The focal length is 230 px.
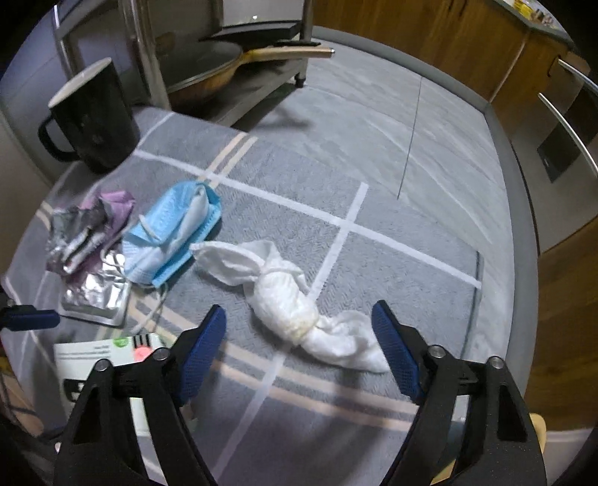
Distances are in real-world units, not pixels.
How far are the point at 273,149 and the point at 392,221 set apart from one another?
0.412 ft

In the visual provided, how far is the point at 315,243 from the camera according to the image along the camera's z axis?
6.60 inches

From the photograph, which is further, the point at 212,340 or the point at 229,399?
the point at 229,399

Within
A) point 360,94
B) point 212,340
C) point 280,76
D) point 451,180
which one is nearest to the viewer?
point 212,340

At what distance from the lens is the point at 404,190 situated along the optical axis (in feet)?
1.64

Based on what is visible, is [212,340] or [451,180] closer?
[212,340]

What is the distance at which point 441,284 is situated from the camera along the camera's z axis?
0.16m

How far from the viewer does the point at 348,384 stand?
0.13m

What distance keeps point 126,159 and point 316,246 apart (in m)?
0.22

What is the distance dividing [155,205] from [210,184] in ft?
0.17

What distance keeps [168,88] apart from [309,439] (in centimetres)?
46.2

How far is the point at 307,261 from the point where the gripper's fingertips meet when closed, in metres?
0.04

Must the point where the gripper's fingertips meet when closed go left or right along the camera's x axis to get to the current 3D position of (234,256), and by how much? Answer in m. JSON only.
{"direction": "left", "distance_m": 0.039}

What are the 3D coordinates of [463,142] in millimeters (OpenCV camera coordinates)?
(631, -402, 651)

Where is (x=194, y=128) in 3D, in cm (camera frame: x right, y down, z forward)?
(-11.5, -13.0, 20.7)

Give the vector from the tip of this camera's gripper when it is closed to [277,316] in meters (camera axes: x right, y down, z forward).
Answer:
(-0.013, 0.000, -0.013)

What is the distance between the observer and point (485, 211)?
0.52 m

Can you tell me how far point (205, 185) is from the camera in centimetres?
14.9

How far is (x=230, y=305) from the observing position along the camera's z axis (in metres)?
0.14

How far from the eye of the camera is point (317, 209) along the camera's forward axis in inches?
7.06

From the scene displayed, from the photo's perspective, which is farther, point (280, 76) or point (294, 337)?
point (280, 76)

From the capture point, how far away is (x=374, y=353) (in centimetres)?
13.3

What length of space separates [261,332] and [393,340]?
85 mm

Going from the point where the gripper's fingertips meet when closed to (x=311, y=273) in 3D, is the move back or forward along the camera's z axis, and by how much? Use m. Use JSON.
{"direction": "forward", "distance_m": 0.029}

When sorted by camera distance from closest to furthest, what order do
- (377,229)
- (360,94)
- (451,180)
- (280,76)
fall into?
(377,229) → (280,76) → (451,180) → (360,94)

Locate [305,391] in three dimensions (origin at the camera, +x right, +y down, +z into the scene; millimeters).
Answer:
(3, 92, 126)

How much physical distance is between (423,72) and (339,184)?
135.1 cm
